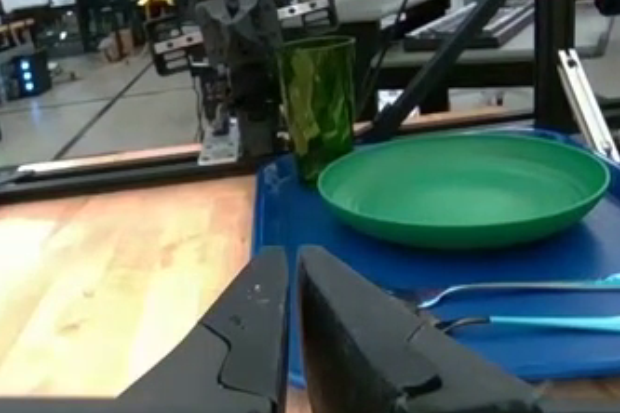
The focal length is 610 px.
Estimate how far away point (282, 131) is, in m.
0.776
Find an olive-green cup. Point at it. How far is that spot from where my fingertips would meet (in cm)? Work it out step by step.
Where the fingertips would meet: pixel (293, 284), depth ~ 11.0 cm
Olive-green cup: pixel (317, 60), depth ~ 63.1 cm
Forward = object depth - fingertip depth = 63.1 - 11.0 = 52.1 cm
Right of the fingertips ~ 7.3 cm
Down from the fingertips ~ -14.3 cm
Total distance = sqrt(forward**2 + right**2 + down**2) = sqrt(52.1**2 + 7.3**2 + (-14.3)**2) = 54.5 cm
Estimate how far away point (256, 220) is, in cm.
57.8
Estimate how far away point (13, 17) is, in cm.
542.1
